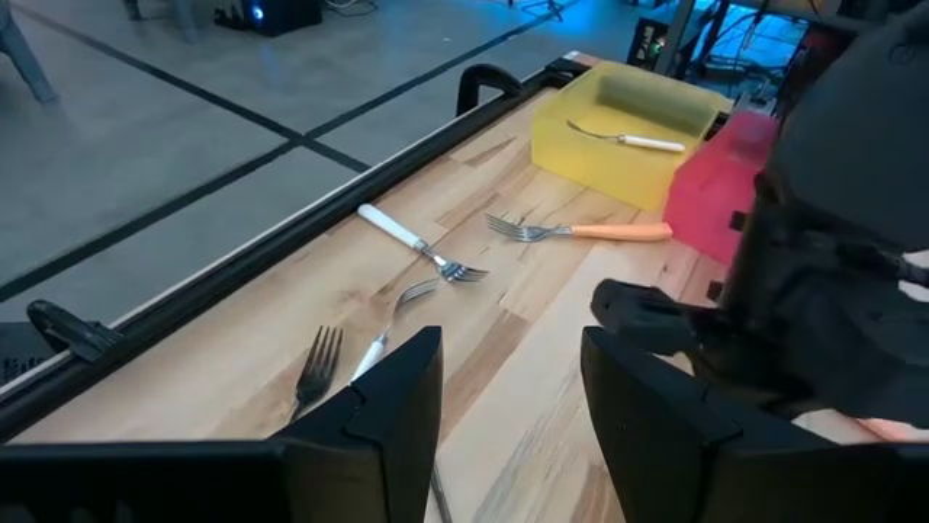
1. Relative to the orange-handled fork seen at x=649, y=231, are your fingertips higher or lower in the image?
lower
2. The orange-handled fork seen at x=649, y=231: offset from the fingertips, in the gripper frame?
right: 179 mm, then down: 80 mm, then forward: 383 mm
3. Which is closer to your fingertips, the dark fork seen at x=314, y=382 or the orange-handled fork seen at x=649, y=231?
dark fork
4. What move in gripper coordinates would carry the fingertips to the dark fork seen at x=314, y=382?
left: 126 mm, then down: 145 mm, then forward: 201 mm
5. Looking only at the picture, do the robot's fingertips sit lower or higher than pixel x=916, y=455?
higher
